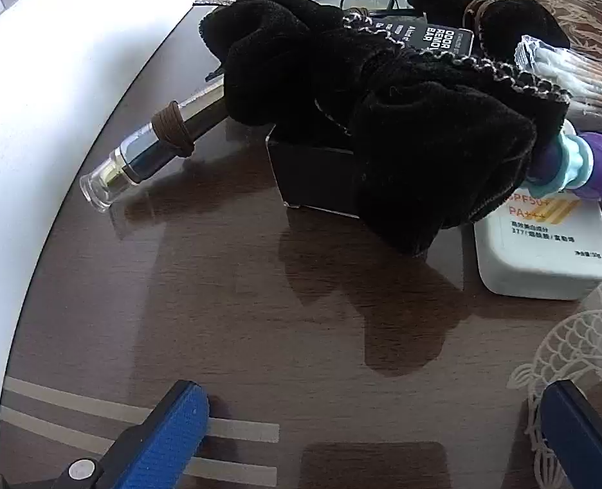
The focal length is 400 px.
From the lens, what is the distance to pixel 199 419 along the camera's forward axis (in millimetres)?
121

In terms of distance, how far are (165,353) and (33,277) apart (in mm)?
108

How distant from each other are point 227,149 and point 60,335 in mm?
130

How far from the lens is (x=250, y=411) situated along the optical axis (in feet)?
0.44

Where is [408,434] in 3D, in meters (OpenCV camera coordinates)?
(0.035, 0.064, 0.122)

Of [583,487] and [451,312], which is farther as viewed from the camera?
[451,312]

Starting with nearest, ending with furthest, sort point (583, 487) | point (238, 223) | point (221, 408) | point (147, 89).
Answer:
point (583, 487) → point (221, 408) → point (238, 223) → point (147, 89)

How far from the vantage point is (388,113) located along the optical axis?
9.6 cm

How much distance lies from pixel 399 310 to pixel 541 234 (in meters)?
0.06

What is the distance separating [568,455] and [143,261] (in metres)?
0.18

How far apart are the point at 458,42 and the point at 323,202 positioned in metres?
0.10

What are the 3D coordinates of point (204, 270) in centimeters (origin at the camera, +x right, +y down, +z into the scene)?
(-4.3, 1.1, 17.3)

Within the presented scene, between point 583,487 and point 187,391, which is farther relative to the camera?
point 187,391

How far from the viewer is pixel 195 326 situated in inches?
6.23

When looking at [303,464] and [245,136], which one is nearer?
[303,464]

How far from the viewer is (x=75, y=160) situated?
0.23m

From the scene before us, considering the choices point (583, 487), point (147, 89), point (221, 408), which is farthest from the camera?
point (147, 89)

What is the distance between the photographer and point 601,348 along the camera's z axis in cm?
12.2

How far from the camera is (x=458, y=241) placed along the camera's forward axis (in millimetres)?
159

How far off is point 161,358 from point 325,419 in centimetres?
7.1

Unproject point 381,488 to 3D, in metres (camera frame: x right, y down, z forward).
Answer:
(0.024, 0.080, 0.113)

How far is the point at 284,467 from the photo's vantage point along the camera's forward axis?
0.12 meters

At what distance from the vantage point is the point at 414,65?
10.0 centimetres
